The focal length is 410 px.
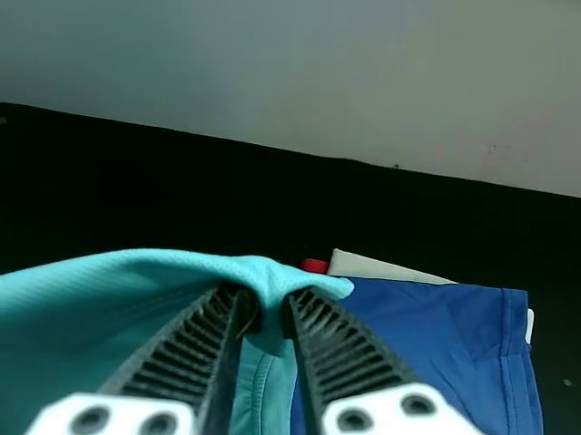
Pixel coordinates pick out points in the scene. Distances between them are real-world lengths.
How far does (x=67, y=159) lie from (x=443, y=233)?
38.1 cm

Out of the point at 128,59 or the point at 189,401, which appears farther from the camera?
the point at 128,59

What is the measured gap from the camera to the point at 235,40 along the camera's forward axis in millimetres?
368

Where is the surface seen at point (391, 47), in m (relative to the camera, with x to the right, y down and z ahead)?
(0.091, -0.141, 0.355)

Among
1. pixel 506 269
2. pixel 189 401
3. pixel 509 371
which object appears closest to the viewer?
pixel 189 401

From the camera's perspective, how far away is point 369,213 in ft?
1.37

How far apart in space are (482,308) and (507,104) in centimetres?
19.4

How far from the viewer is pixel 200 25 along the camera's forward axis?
14.35 inches

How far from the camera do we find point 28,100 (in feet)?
1.47

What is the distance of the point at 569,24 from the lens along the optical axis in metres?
0.32

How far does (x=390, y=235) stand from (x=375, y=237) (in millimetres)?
16

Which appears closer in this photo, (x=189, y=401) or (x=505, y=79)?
(x=189, y=401)

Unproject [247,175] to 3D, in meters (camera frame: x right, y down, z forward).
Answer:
(-0.040, -0.037, 0.424)

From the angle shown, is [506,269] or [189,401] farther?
[506,269]

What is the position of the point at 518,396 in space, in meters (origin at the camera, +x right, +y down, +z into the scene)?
(0.160, 0.127, 0.283)

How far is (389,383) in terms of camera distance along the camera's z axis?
0.277 feet

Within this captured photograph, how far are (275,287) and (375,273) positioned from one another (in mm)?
249

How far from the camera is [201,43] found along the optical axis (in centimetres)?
37.6

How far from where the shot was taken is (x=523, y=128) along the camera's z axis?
1.309 ft

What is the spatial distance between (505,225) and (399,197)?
0.364ft

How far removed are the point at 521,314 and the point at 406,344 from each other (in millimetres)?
89

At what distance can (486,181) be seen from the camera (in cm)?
46.2

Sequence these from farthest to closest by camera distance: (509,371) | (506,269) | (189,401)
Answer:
(506,269) > (509,371) > (189,401)
